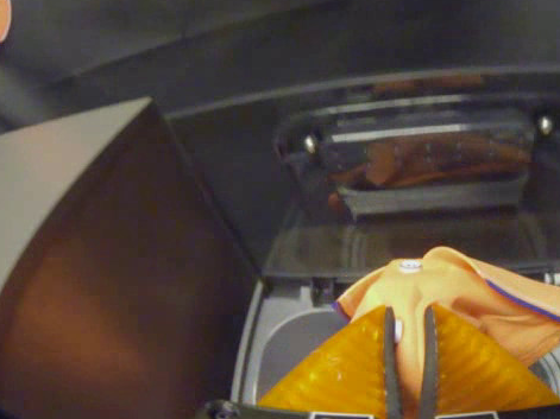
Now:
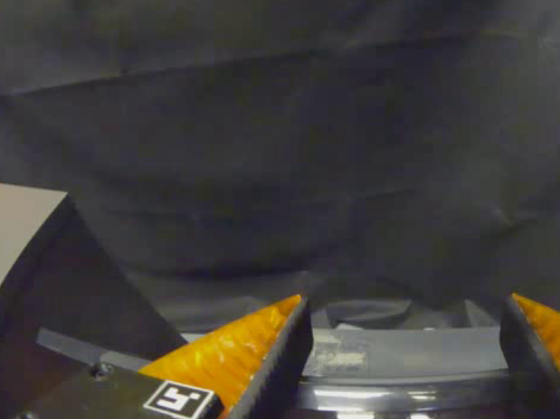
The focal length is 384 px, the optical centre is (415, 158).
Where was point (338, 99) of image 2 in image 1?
[380, 38]
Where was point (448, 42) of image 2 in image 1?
out of view
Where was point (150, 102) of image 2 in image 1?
[209, 59]
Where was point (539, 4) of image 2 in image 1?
out of view
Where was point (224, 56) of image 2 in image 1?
[273, 10]
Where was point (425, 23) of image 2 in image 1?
out of view
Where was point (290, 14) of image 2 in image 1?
out of view
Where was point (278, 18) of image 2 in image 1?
out of view
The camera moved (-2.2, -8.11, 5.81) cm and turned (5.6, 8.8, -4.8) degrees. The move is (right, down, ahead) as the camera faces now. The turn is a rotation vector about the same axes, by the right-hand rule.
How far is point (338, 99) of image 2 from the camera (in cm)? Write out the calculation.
Same point in image 1: (380, 38)
Lens distortion: too large to triangulate
Estimated depth ≈ 59.1 cm
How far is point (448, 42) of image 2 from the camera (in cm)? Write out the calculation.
Same point in image 1: out of view, so can't triangulate
Estimated depth ≈ 55.6 cm
